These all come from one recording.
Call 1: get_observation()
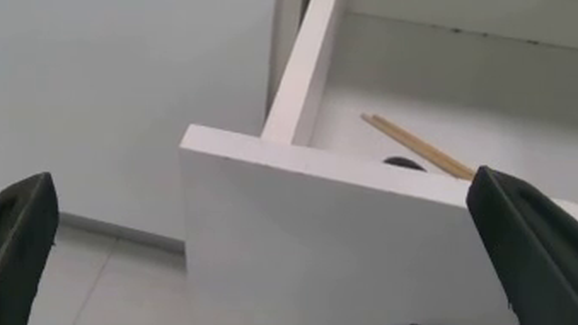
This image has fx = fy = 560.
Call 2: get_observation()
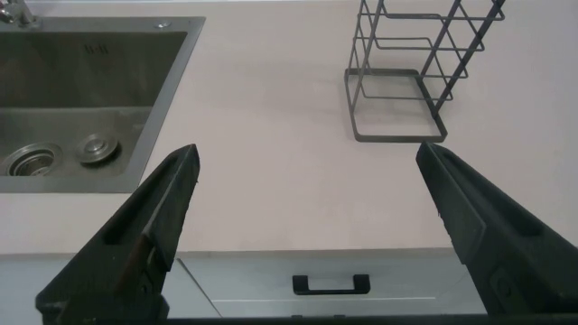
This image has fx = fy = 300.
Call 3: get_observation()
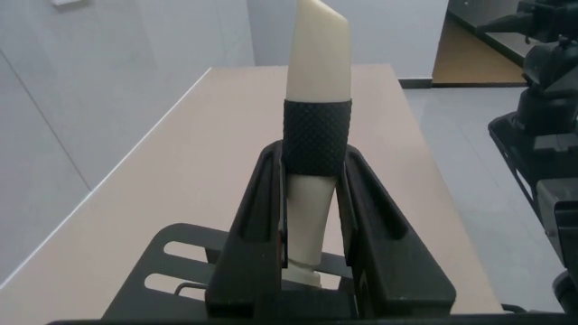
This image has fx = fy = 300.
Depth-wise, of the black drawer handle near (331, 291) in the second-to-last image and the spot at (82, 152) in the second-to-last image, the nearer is the black drawer handle near (331, 291) in the second-to-last image.
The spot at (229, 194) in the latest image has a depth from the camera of 505 millimeters.
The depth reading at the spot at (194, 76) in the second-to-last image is 485 millimeters.
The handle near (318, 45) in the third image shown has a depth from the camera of 91 millimeters.
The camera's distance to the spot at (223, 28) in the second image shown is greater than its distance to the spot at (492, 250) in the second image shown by 513 millimeters.
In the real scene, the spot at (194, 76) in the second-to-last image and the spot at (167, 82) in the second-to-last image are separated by 43 millimeters, point to point.
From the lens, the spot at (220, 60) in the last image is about 1122 millimeters away.
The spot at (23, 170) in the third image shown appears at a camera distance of 408 millimeters.
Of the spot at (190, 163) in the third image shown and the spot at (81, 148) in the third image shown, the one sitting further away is the spot at (190, 163) in the third image shown.
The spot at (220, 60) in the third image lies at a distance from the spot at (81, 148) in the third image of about 731 millimeters.
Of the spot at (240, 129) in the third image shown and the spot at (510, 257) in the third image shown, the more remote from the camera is the spot at (510, 257) in the third image shown.
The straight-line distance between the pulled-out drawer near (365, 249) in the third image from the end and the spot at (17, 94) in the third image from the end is 521 millimeters.
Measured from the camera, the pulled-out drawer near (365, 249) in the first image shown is 287 millimeters away.
